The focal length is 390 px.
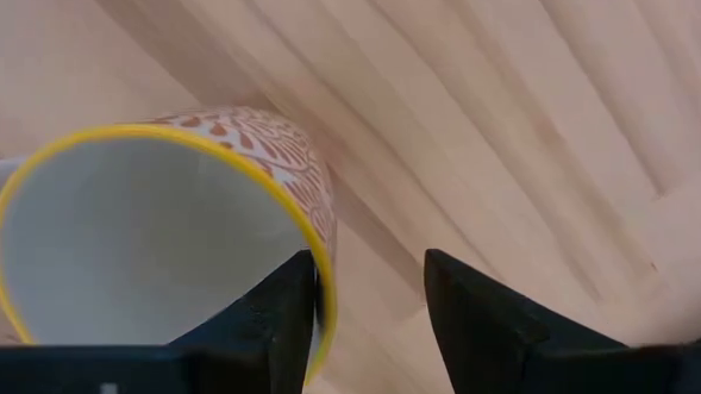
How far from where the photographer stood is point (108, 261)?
0.125 metres

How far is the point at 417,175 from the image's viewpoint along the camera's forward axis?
197 millimetres

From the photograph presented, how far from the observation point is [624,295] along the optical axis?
0.720 ft

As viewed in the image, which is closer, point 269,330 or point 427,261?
point 269,330

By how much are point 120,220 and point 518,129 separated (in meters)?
0.177

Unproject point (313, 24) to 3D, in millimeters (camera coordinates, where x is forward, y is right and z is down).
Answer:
(174, -17, -78)

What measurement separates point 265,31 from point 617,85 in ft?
0.544

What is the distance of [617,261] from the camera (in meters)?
0.213

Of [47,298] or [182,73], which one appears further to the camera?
[182,73]

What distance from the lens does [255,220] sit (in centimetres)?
19.8

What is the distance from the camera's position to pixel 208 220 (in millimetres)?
186

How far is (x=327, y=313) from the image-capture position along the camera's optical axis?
10.0cm

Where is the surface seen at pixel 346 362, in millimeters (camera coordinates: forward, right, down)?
(235, -2, 101)

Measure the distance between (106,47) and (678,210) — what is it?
29.7cm

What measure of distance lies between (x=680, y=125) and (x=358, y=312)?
0.187 m

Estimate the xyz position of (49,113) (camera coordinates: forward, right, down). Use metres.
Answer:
(0.187, -0.151, -0.042)

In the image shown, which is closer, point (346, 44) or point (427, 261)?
point (427, 261)

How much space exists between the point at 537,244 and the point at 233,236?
0.527 ft

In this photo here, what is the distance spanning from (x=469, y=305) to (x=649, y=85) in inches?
6.82

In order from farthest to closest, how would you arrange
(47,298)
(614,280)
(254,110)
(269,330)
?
1. (614,280)
2. (254,110)
3. (47,298)
4. (269,330)

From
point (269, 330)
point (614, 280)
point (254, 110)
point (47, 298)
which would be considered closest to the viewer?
point (269, 330)

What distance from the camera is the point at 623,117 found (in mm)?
188

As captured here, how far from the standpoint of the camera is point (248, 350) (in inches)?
2.16
